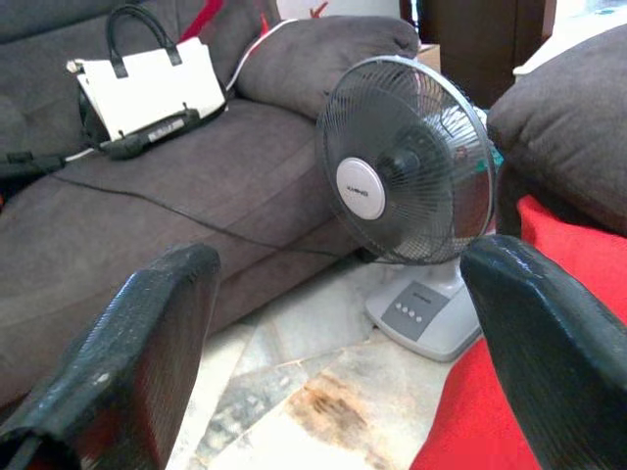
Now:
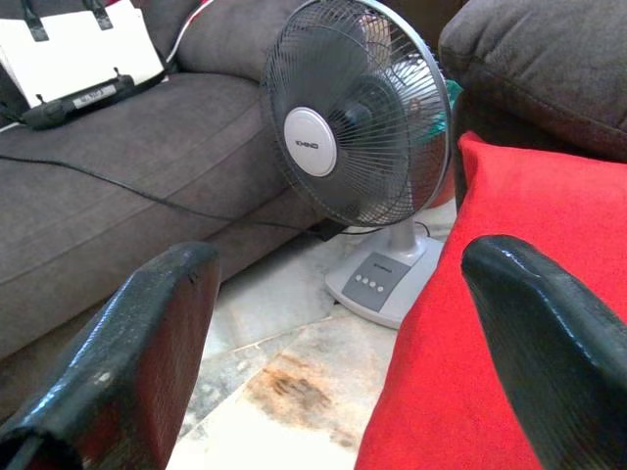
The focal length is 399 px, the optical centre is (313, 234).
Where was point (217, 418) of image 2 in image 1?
[260, 429]
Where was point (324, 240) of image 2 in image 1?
[366, 262]
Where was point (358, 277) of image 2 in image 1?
[397, 305]
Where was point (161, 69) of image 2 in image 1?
[223, 100]
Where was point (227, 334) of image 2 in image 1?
[272, 349]
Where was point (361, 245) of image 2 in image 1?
[402, 272]
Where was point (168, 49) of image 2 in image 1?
[229, 78]
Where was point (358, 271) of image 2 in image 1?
[398, 299]
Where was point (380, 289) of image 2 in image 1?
[419, 319]
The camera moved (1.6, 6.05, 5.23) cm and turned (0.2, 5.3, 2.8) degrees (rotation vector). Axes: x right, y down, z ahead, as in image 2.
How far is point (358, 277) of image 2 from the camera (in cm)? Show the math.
In image 1: (397, 305)
Lens distortion: small
Without the rotation = (397, 305) rotated by (-0.2, -5.3, -2.8) degrees = (362, 302)
Shift in y = 302 - 277 = 25 px
Pixels from centre = 302 - 234 = 68 px
Depth = (focal length * move down - pixels from centre * move ahead) / shift = (399 * 6.05 - 68 * 5.23) / 25 = (2413.95 - 355.64) / 25 = 2058.31 / 25 = 82.3 cm
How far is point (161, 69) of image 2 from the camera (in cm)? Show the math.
In image 1: (223, 100)
Lens distortion: small
Without the rotation = (223, 100) rotated by (-0.2, -5.3, -2.8) degrees = (177, 104)
Shift in y = 104 - 69 = 35 px
Pixels from centre = 104 - 234 = -130 px
Depth = (focal length * move down - pixels from centre * move ahead) / shift = (399 * 6.05 - (-130) * 5.23) / 35 = (2413.95 - (-679.9)) / 35 = 3093.85 / 35 = 88.4 cm
